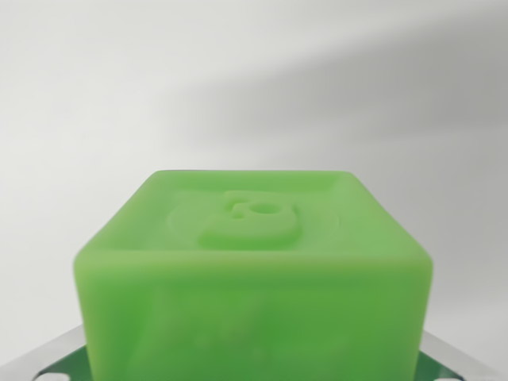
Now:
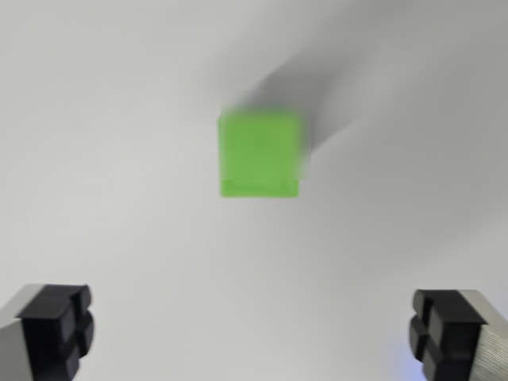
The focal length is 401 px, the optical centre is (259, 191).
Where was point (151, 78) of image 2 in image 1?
[131, 142]
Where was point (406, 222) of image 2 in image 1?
out of view
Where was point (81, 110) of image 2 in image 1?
[33, 146]
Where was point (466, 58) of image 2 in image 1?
[480, 248]
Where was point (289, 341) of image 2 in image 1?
out of view
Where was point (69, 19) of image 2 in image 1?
[56, 41]
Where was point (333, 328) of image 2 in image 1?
out of view
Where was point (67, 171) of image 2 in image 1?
out of view
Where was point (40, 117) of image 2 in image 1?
out of view
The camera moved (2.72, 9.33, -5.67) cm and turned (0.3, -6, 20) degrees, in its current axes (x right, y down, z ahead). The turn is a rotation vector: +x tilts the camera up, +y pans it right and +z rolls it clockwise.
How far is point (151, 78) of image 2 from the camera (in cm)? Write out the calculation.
Match in image 1: (131, 142)
Lens distortion: small
Corrected for the turn = (131, 142) rotated by (-0.3, 6, -20) degrees = (167, 184)
Shift in y = 184 - 78 = 106 px
Pixels from centre = 184 - 191 = -7 px
Depth = (focal length · move down - pixels from centre · move ahead) / shift = (401 · 9.33 - (-7) · (-5.67)) / 106 = (3741.33 - 39.69) / 106 = 3701.64 / 106 = 34.9 cm
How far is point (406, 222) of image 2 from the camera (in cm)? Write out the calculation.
Match in image 1: out of view, so can't triangulate
Depth ≈ 38.9 cm
